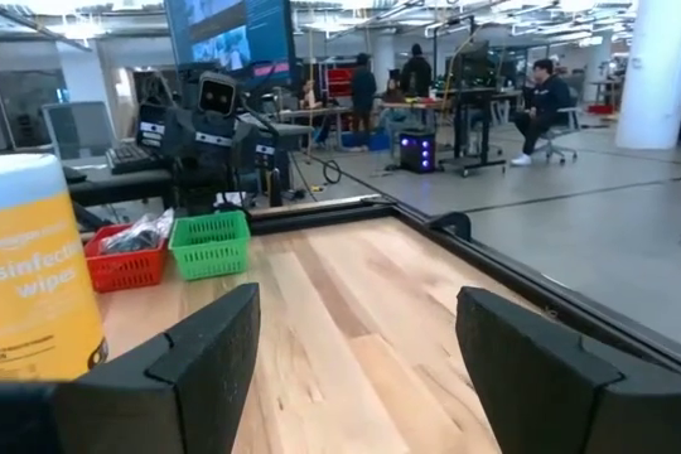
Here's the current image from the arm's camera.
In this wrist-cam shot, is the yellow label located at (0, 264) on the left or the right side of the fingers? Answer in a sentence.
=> To grasp the yellow label located at (0, 264), the jaws have to slide left.
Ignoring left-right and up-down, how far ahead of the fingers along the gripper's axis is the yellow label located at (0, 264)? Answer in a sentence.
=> In the pointing direction, the distance still to close between the jaws and the yellow label located at (0, 264) is 6.7 inches.
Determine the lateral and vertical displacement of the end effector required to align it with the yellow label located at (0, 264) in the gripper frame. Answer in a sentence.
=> In the gripper's frame, pointing the fingers straight at the yellow label located at (0, 264) calls for a shift of 9.5 inches to the left and 2.8 inches down.
